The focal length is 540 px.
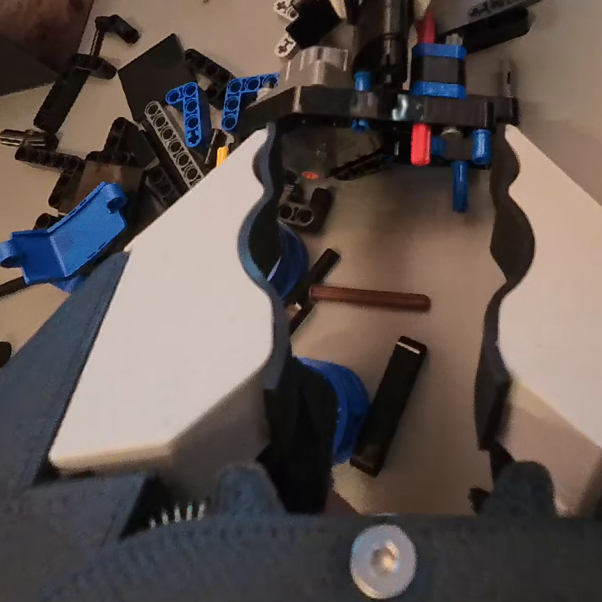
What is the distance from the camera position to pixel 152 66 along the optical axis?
0.238m

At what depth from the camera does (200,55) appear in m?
0.221

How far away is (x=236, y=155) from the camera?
0.117m

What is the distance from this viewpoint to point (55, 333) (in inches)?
3.37

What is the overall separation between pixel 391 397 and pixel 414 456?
0.058 feet

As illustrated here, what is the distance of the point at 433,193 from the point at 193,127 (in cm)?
10.2

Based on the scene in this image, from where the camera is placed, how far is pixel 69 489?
6.9cm

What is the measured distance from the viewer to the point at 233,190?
10.7 centimetres

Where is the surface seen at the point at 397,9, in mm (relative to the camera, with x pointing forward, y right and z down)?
(119, 23, -72)

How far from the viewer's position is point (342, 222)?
0.616 feet

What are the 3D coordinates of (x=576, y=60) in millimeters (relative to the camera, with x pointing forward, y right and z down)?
(158, 93, -81)

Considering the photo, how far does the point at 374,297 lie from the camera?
0.172 metres

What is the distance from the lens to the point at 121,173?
22.0cm

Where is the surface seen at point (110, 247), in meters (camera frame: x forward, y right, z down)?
(0.228, -0.073, -0.024)
